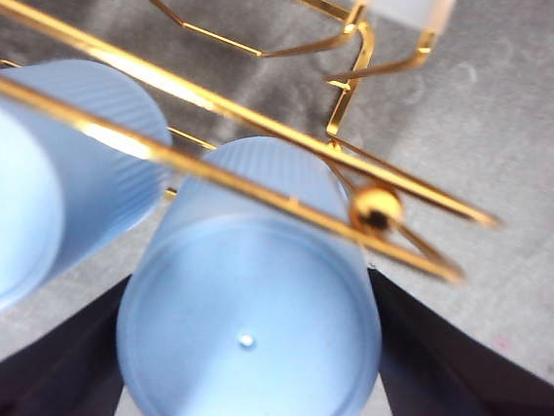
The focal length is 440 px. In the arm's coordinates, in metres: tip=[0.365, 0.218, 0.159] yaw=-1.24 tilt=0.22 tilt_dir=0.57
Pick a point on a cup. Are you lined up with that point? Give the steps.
Cup: at (246, 331)
Going straight down, the gripper lands at: (253, 288)
Gap right in the image ≈ -0.001 m
Gap up in the image ≈ 0.004 m
Image right, in the arm's axes = (cos(yaw), sin(yaw)) = (cos(-1.24), sin(-1.24)) = (0.325, -0.946)
Image up, in the arm's axes = (-sin(yaw), cos(yaw)) = (0.946, 0.325)
Move = gap right · image right + gap up · image up = -0.001 · (0.325, -0.946) + 0.004 · (0.946, 0.325) = (0.003, 0.002) m
New position = tip + move = (0.365, 0.218) + (0.003, 0.002) = (0.368, 0.220) m
Distance to move = √(0.003² + 0.002²) = 0.004 m
Lined up (within 0.02 m)? 0.004 < 0.02, so yes
